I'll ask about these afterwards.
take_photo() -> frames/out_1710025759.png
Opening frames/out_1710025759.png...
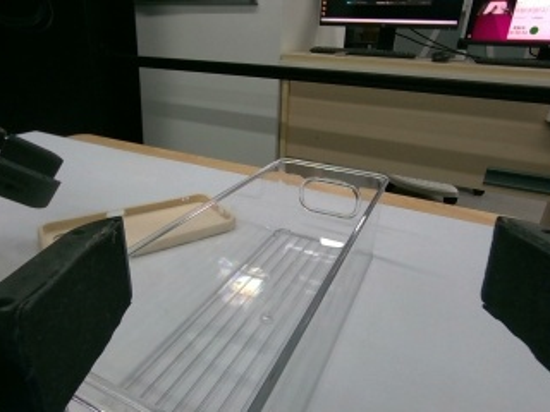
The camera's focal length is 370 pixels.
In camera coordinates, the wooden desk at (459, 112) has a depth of one hundred twenty-nine centimetres.
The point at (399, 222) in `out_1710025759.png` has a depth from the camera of forty centimetres.
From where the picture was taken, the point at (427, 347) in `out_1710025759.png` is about twenty-three centimetres away.
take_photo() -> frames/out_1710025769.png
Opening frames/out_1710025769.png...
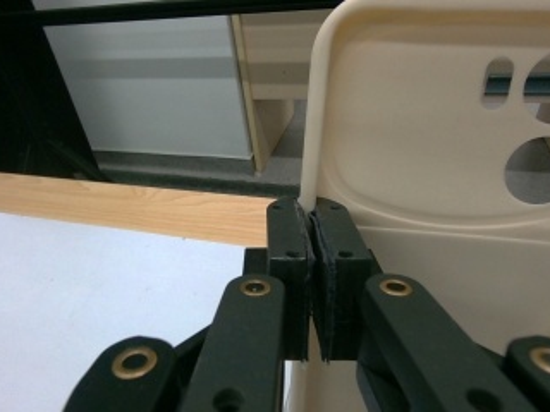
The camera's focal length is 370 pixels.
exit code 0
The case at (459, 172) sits twelve centimetres from the camera.
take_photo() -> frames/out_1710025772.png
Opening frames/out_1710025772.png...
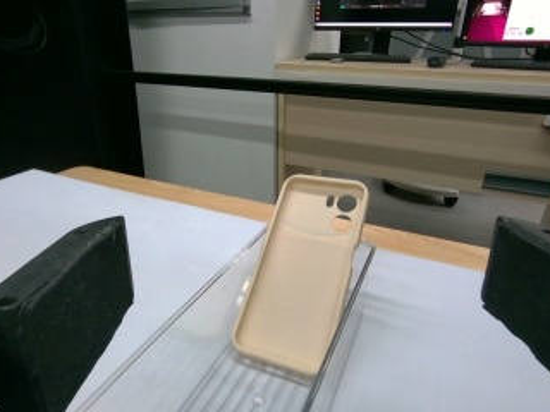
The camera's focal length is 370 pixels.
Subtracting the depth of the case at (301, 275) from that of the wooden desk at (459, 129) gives ninety-eight centimetres.
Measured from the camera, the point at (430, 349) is thirty-one centimetres away.
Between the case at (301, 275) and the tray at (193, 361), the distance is eleven centimetres.
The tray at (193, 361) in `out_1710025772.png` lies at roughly twenty-nine centimetres from the camera.
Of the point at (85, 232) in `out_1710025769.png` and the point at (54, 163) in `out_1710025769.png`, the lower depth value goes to the point at (85, 232) in `out_1710025769.png`.
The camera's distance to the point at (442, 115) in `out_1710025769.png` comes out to eleven centimetres.
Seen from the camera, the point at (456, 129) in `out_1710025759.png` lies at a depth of one hundred thirty-two centimetres.
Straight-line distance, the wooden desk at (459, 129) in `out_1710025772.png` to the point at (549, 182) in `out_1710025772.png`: thirty-four centimetres.
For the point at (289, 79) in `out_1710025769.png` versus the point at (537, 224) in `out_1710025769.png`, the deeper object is the point at (289, 79) in `out_1710025769.png`.
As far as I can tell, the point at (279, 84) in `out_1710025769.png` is one hundred thirty-five centimetres from the camera.
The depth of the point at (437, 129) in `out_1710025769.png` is eleven centimetres.
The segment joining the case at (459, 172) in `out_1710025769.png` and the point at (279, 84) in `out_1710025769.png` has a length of one hundred thirty-one centimetres.
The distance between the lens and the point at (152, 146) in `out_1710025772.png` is one hundred ninety-two centimetres.
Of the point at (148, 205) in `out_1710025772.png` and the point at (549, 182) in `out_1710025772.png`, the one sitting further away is the point at (549, 182) in `out_1710025772.png`.
